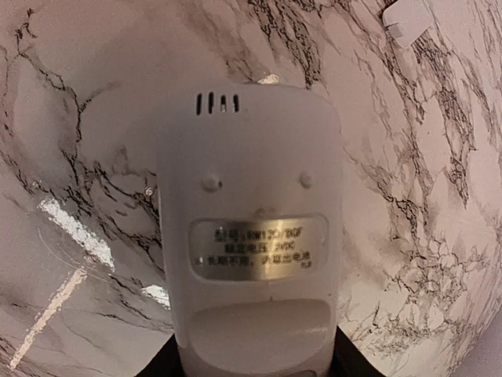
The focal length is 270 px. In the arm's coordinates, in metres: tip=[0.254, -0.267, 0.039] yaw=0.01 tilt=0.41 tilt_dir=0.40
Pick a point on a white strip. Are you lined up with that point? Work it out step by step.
White strip: pixel (84, 237)
Where the gripper would land: (231, 284)
Offset right in the picture ≈ -0.064 m
Offset up in the picture ≈ 0.035 m
Picture right, in the arm's axes = (cos(yaw), sin(yaw)) = (cos(0.01), sin(0.01)) = (1.000, 0.010)
Picture up, in the arm's axes = (-sin(yaw), cos(yaw)) = (-0.010, 1.000)
Move = offset right × picture right + offset up × picture up = -0.064 × (1.000, 0.010) + 0.035 × (-0.010, 1.000) = (-0.064, 0.034) m
Goal = tip + move = (0.254, -0.267) + (-0.064, 0.034) = (0.190, -0.233) m
Distance to move = √((-0.064)² + 0.034²) = 0.072 m
Lined up (within 0.02 m)? 0.072 ≥ 0.02, so no
